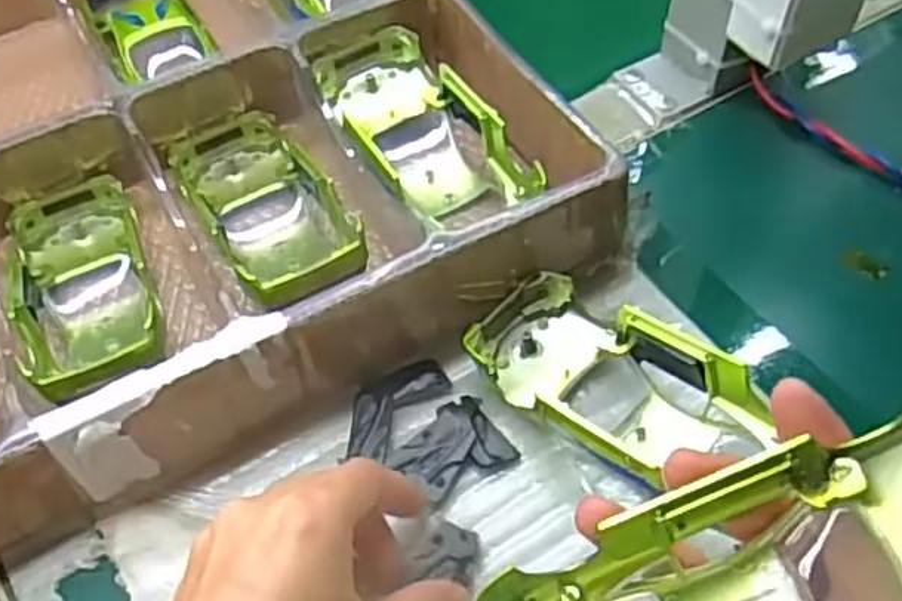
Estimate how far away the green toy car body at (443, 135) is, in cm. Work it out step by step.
Edge pixels: (367, 34), (508, 203)
True size ≈ 9.8 cm
Size in the image = √((508 − 367)² + (203 − 34)²) = 220 px
Focal length ≈ 900 px
Distance = focal length × true size / size in the image = 900 × 9.8 / 220 = 40.1 cm
